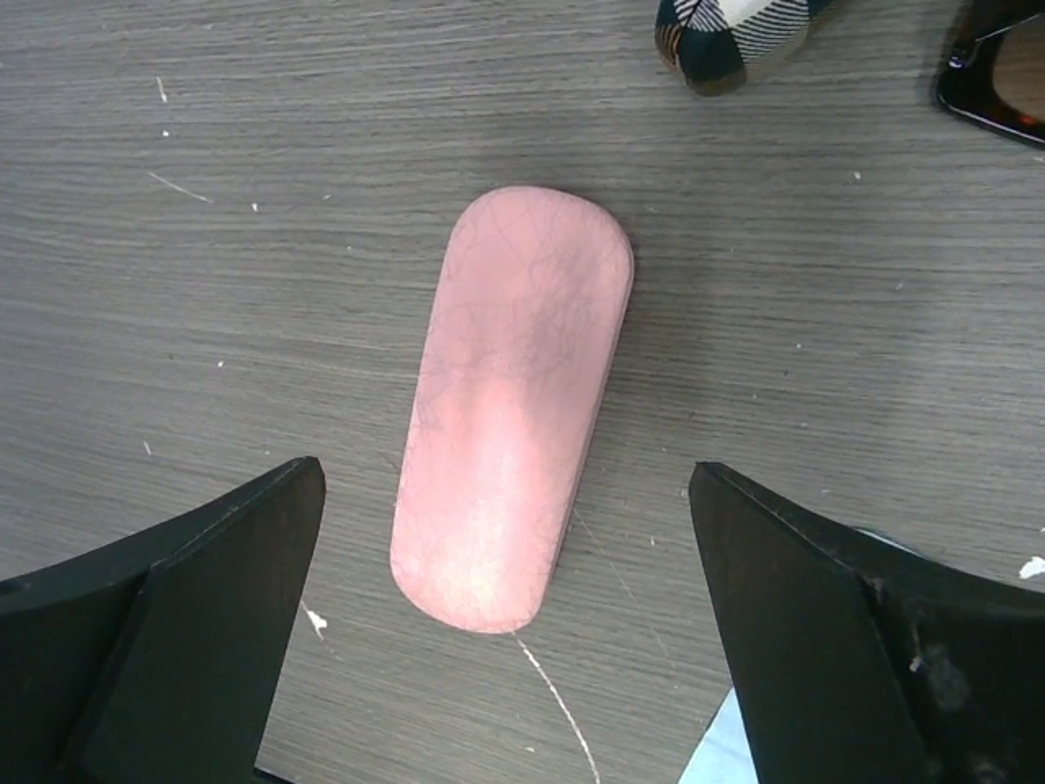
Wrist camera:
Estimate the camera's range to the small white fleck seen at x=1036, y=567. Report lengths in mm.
Depth: 194 millimeters.
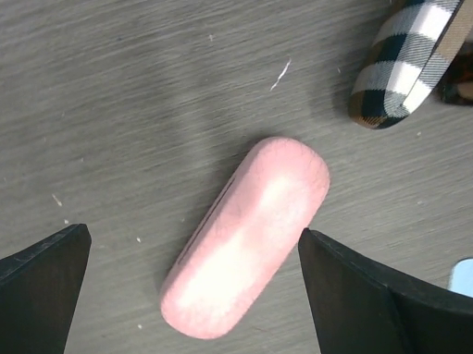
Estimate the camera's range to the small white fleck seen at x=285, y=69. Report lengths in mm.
Depth: 257 millimeters.
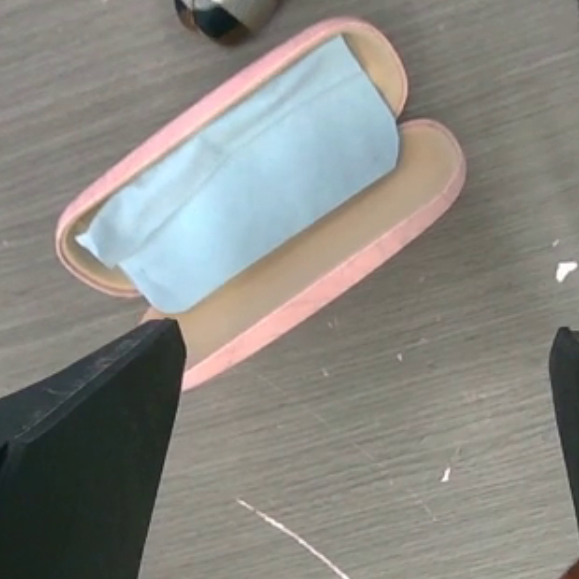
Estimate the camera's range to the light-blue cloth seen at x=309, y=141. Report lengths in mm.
Depth: 315 millimeters.
